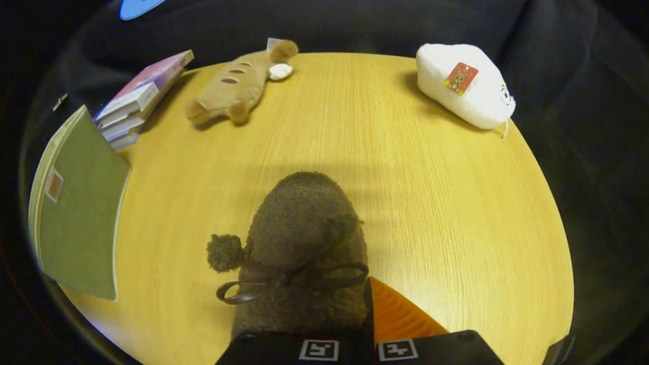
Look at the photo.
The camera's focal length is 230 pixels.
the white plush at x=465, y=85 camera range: 21.6cm
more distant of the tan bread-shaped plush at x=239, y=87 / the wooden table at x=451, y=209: The tan bread-shaped plush
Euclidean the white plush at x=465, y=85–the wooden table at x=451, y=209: 17.7cm
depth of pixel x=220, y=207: 25.9cm
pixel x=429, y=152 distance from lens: 28.4cm
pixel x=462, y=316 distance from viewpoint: 16.7cm
